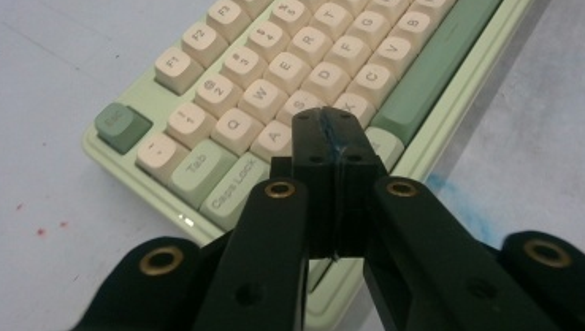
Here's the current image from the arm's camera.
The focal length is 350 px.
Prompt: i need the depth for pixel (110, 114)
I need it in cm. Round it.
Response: 15

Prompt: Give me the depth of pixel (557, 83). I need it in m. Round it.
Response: 0.17

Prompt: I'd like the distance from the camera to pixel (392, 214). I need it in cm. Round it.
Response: 7

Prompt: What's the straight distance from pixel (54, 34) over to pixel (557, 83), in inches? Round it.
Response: 13

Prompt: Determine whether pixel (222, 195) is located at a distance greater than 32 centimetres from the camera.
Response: No

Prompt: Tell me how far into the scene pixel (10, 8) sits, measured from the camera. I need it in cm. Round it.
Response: 28

